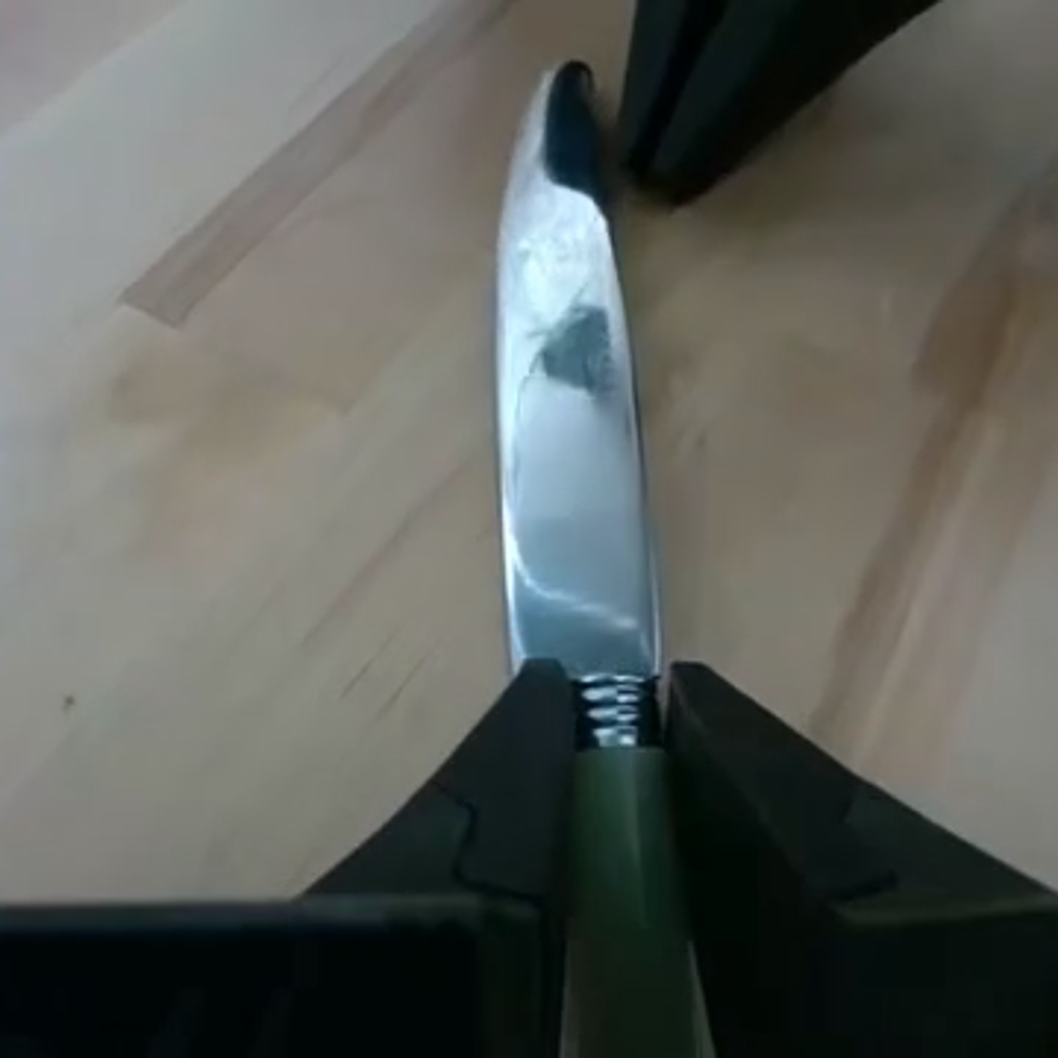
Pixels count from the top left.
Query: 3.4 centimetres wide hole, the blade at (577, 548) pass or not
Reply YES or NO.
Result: YES
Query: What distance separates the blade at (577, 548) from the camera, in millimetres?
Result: Approximately 104 millimetres
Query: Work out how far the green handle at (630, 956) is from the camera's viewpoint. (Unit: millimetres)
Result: Approximately 85 millimetres
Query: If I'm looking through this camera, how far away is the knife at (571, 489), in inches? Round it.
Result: Approximately 4 inches
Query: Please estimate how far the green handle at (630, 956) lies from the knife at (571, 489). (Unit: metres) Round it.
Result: Approximately 0.05 metres
